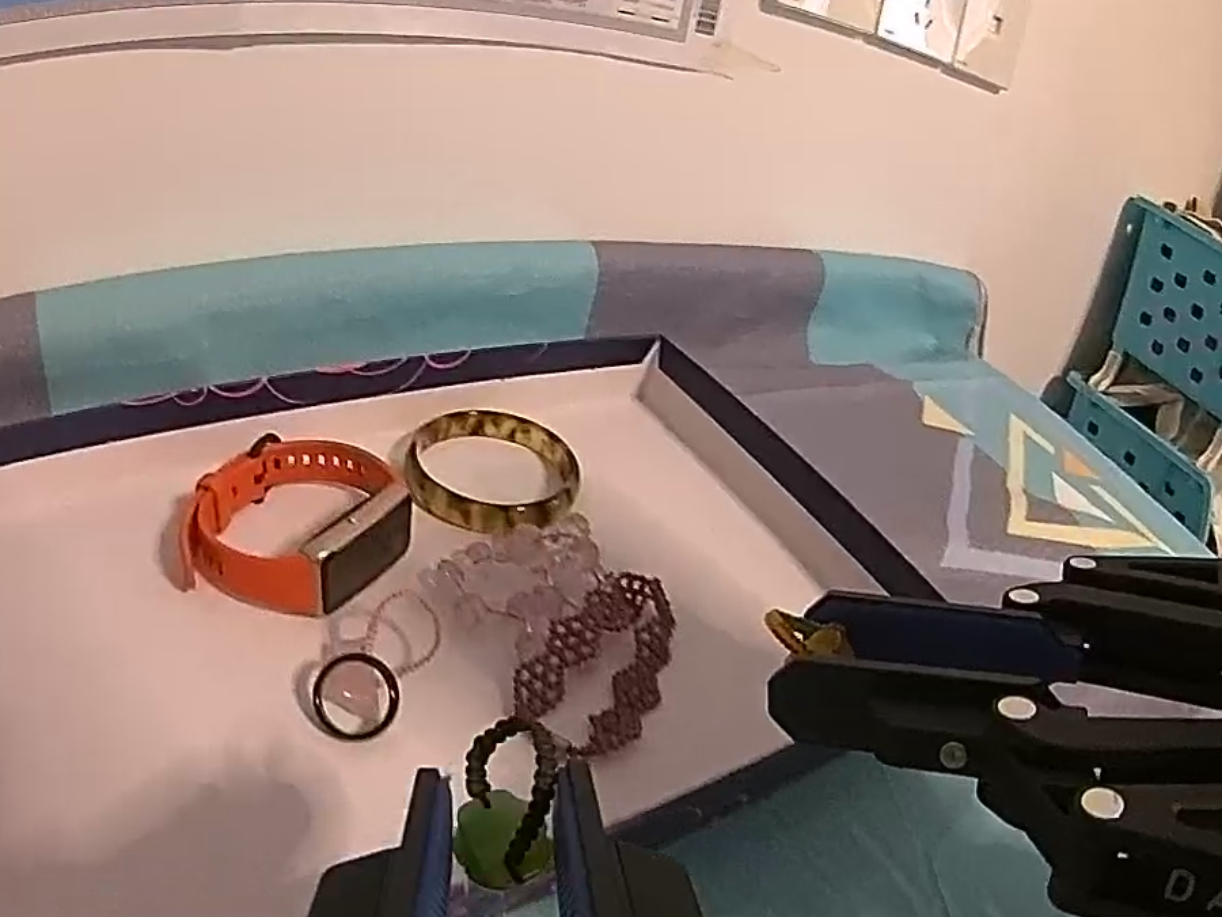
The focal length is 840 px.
Q: If a loop walks image rows from top to bottom, which of the green stone pendant or the orange smartwatch does it hit first?
A: the orange smartwatch
Q: If a point cloud filter discards everything beyond a cutoff distance, which of the green stone pendant or the orange smartwatch could survive while the other is cut?
A: the green stone pendant
Q: If only the right half of the picture were blacked out, would the orange smartwatch be mostly blacked out too?
A: no
Q: Under the rule 'ignore the orange smartwatch unless it is the farther of it and the green stone pendant from the lens', is the orange smartwatch ignored?
A: no
